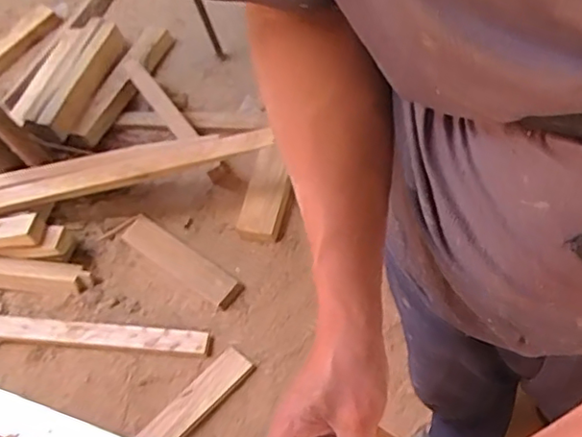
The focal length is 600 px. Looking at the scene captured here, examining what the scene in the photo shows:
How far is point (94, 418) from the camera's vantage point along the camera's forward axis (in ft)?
4.452

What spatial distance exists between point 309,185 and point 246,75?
1437 mm

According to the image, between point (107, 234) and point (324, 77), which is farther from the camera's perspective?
point (107, 234)

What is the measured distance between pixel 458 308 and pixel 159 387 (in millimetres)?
1031

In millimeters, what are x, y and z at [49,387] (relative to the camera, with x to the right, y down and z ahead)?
(-539, 391, 1397)

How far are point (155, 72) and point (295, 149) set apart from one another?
142.2cm

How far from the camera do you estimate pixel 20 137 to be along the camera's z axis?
1.474 meters

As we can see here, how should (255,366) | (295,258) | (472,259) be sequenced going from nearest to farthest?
(472,259)
(255,366)
(295,258)

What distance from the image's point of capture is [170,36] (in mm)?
1844

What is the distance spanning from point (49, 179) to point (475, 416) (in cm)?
108.6

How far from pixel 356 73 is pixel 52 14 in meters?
1.696

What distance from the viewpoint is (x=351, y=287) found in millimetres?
406

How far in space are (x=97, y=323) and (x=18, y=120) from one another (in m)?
0.528

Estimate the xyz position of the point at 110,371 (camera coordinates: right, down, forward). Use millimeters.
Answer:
(-410, 361, 1416)

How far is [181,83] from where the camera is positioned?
1.761m

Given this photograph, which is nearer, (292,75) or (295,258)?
(292,75)

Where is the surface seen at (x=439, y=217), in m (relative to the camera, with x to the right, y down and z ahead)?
(0.101, 0.000, 0.400)

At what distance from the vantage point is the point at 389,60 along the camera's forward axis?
322mm

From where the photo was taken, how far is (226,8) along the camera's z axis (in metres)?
1.883

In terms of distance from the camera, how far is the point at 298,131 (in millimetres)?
421

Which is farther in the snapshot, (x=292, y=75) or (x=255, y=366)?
(x=255, y=366)

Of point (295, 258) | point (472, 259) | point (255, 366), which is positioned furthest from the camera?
point (295, 258)

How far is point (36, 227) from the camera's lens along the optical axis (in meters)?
1.444
